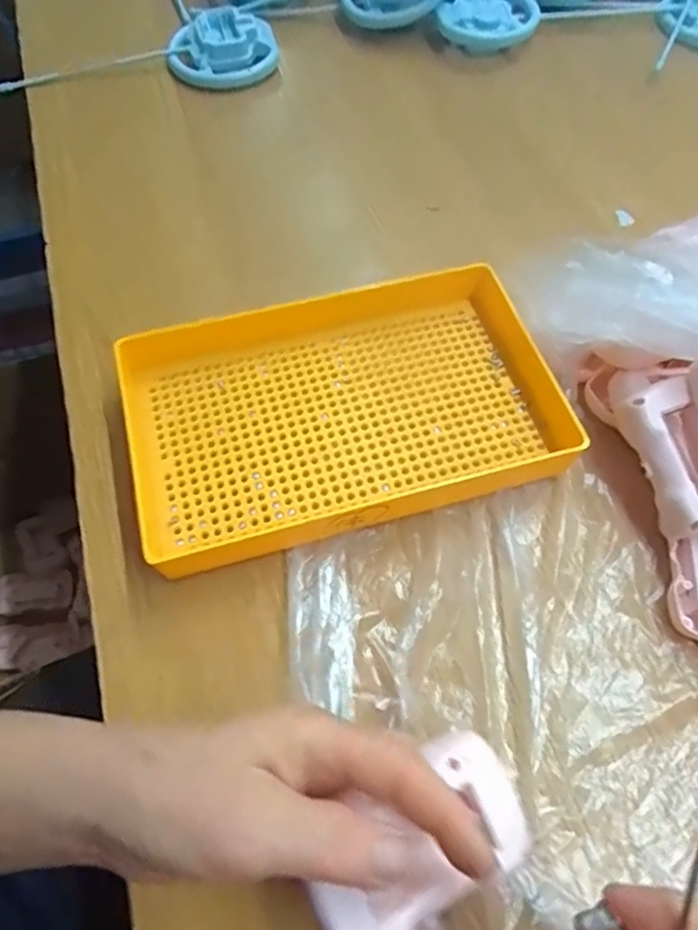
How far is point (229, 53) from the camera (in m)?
0.542
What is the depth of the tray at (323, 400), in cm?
36.1
